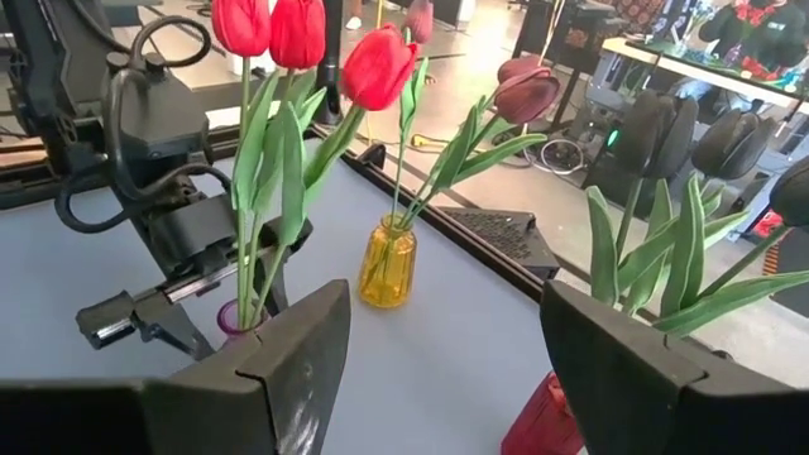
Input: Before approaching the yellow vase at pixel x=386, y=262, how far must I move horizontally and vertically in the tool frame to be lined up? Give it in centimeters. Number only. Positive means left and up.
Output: [3.9, -14.3]
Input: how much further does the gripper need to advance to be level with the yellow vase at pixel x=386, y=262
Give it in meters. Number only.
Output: 0.329
